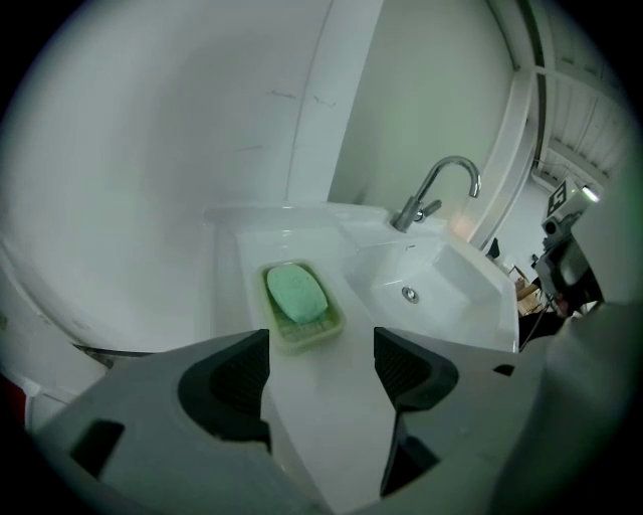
1. How far is the dish near [300, 306] from me, looking through this camera? Report lengths in centimetres. Just the number.
15.8
2. In this picture, how far from the camera is the spot at [408, 197]? Report lengths in centimetres. Just the number.
64.4
3. The spot at [271, 388]: less than 6.6 cm from camera?
no
4. What depth would a depth sensor at the camera report for the spot at [214, 301]? Report lengths in centimetres. Just the number.
14.0
5. Depth estimate for the spot at [219, 139], please. Report lengths in centimetres. Just the number.
17.9
6. What depth would a depth sensor at the camera report for the spot at [445, 173]? Report lengths in centimetres. Just the number.
65.3
7. Does the spot at [303, 338] sit beyond the 30 cm mark from the camera?
no
